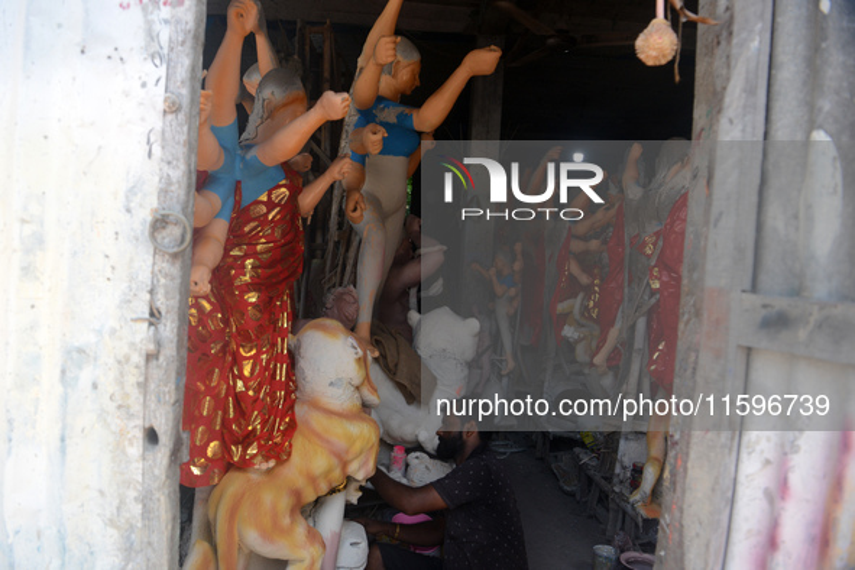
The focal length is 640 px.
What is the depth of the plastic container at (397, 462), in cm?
366.0
